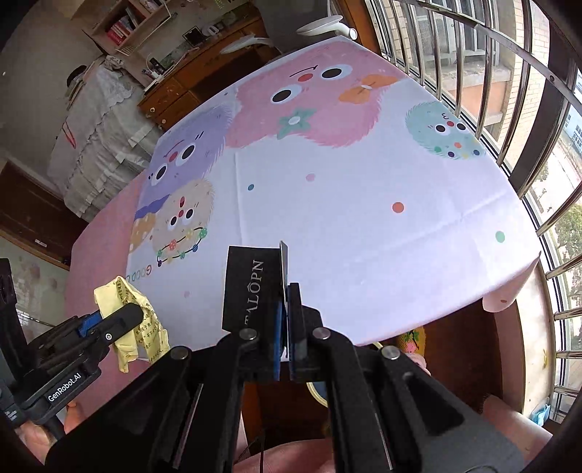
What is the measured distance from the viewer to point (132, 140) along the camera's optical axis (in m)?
1.29

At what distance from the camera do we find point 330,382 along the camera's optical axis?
5.5 centimetres

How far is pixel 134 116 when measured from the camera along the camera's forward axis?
4.092 ft

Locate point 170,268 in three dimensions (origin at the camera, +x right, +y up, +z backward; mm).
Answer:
(-195, -66, -341)

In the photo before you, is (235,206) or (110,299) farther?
(235,206)

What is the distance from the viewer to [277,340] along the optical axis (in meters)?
0.08

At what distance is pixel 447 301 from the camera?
0.16 metres

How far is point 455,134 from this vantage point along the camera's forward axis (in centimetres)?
20.6

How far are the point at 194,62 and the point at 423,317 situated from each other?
1.58 meters

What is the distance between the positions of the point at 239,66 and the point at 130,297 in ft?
4.94

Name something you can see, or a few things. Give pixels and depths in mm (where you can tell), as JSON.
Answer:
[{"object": "barred window", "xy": [509, 73]}, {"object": "folded black card", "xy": [254, 287], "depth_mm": 130}]

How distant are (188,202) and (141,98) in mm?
1638

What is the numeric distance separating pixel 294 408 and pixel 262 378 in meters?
0.99

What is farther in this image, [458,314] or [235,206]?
[458,314]

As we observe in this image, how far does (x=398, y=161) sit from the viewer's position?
234mm

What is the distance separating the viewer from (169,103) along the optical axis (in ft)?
4.09

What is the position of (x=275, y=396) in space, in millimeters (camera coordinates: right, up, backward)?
(-40, -747, -792)

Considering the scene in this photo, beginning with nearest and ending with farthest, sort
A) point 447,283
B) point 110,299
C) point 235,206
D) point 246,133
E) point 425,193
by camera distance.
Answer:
point 110,299, point 447,283, point 425,193, point 235,206, point 246,133
